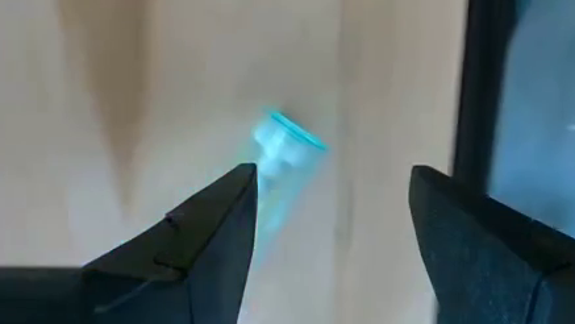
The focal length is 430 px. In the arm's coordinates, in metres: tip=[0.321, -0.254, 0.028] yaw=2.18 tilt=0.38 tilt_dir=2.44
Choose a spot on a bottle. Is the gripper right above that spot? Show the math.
Bottle: pixel (279, 156)
Spot straight below the gripper: (292, 141)
Gap right in the picture ≈ -0.004 m
Gap up in the picture ≈ -0.004 m
Picture right, in the arm's axes = (cos(yaw), sin(yaw)) = (cos(2.18), sin(2.18)) = (-0.572, 0.820)
Picture up, in the arm's axes = (-sin(yaw), cos(yaw)) = (-0.820, -0.572)
Move = gap right × picture right + gap up × picture up = -0.004 × (-0.572, 0.820) + (-0.004) × (-0.820, -0.572) = (0.006, -0.001) m
New position = tip + move = (0.321, -0.254) + (0.006, -0.001) = (0.327, -0.255) m
Distance to move = √(0.006² + (-0.001)²) = 0.006 m
Lined up (within 0.02 m)? 0.006 < 0.02, so yes
